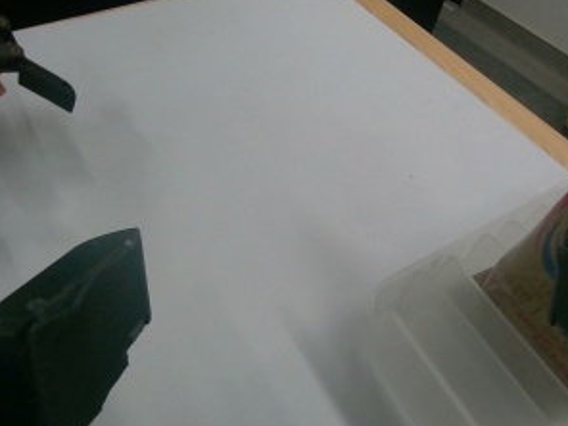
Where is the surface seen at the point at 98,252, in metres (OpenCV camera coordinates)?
(-0.033, 0.007, 0.077)

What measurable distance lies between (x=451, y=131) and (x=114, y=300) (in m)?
0.373

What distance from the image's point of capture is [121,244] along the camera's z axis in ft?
0.261

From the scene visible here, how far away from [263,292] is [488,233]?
0.494ft

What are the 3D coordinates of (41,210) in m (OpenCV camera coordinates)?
(-0.181, -0.002, 0.324)

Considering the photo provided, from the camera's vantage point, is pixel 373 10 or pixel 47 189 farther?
pixel 373 10

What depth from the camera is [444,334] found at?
269 mm

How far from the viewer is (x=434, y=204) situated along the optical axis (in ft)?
1.096

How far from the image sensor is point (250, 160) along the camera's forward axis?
0.357 m

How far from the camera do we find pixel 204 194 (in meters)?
0.336

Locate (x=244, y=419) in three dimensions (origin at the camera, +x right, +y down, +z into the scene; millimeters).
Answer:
(-23, 120, 243)

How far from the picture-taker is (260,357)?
0.263m

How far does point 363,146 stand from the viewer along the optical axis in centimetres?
36.9

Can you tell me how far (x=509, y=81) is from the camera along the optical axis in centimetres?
145.0

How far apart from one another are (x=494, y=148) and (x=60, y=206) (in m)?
0.369

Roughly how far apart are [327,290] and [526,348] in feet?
0.426

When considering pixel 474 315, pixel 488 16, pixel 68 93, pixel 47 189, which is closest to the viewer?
pixel 474 315

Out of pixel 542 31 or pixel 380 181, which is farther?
pixel 542 31

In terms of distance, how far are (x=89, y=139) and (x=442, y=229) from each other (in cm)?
30.3

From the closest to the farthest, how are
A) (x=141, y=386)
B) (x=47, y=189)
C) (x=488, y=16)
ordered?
(x=141, y=386)
(x=47, y=189)
(x=488, y=16)

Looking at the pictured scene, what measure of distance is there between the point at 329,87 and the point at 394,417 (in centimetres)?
30.2

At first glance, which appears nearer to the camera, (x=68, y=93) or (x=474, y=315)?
(x=474, y=315)

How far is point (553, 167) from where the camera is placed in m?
0.358
